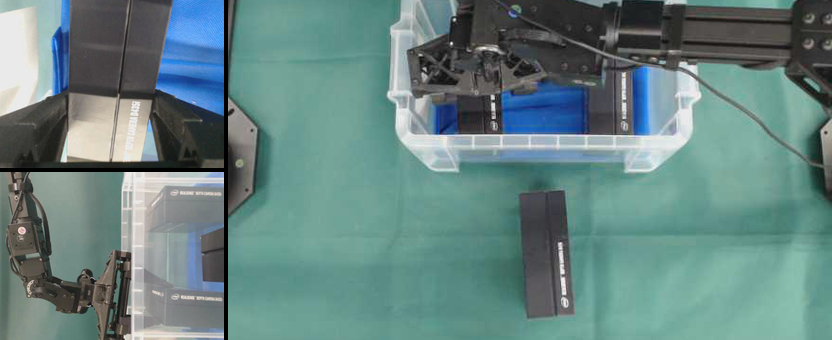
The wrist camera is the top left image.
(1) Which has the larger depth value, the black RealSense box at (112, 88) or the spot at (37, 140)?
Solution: black RealSense box at (112, 88)
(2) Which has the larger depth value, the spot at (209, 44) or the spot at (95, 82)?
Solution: spot at (209, 44)
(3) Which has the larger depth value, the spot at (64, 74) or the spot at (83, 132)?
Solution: spot at (64, 74)
